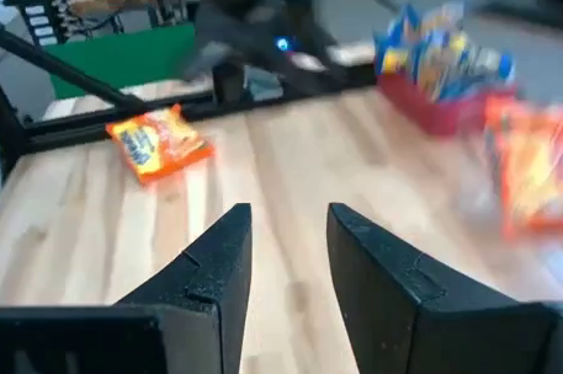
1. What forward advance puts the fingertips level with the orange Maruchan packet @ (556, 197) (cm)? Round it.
25 cm
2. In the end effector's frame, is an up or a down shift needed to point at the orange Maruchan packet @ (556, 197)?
Down
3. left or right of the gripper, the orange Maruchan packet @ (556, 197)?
Right
